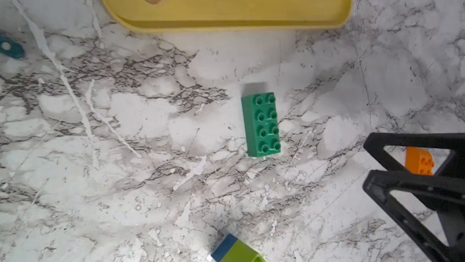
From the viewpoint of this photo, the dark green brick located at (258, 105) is 26.8cm away.
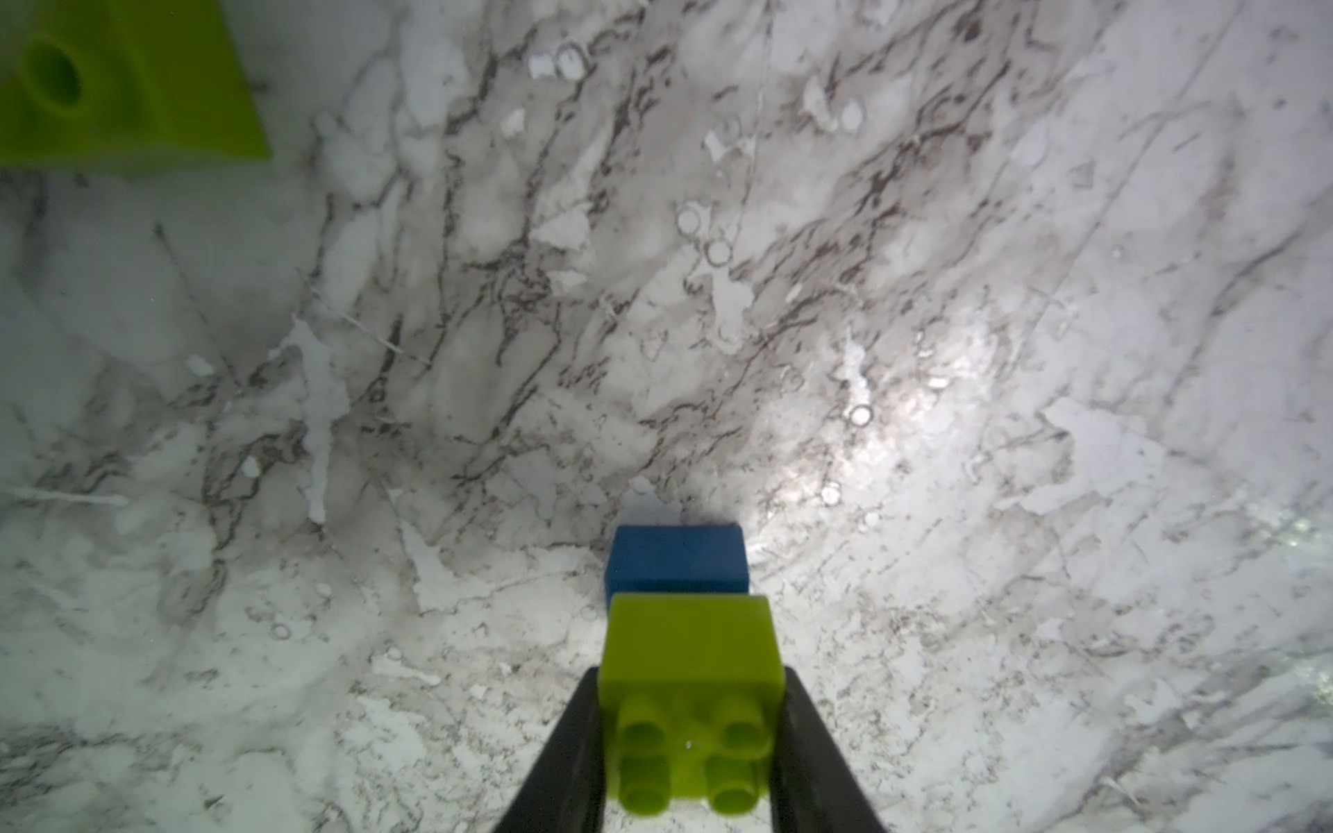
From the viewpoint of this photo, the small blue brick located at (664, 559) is 10.2cm away.
